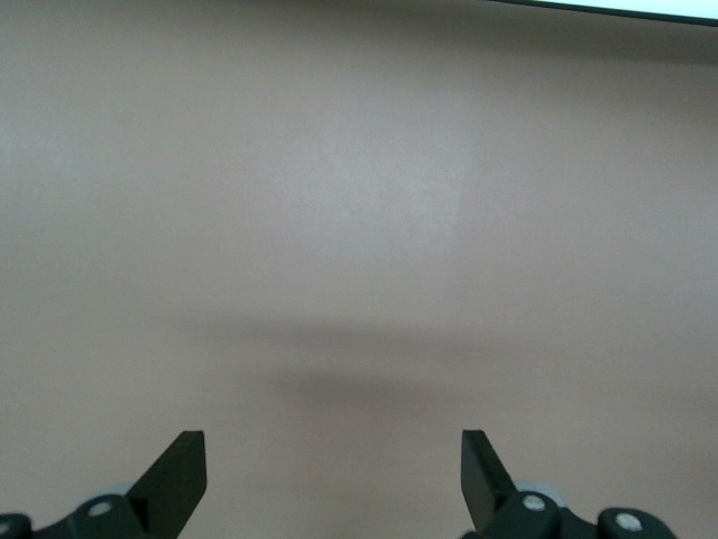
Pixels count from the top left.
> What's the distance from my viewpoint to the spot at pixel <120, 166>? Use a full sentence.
From where the picture was taken, the spot at pixel <120, 166> is about 57.6 centimeters away.
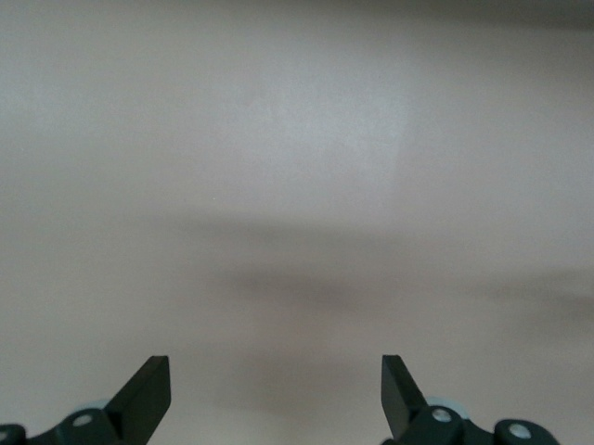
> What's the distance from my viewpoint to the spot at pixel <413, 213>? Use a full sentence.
From where the picture was taken, the spot at pixel <413, 213> is about 54.7 centimeters away.
